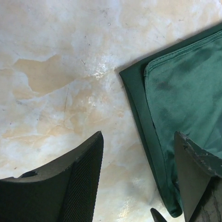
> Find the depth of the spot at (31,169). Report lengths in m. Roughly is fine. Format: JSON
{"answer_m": 0.18}
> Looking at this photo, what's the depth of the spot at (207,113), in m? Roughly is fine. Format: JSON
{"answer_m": 0.26}
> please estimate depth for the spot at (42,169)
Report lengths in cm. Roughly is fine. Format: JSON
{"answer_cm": 9}
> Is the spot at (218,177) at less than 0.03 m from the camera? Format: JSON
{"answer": false}
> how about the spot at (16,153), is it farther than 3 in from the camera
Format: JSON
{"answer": true}
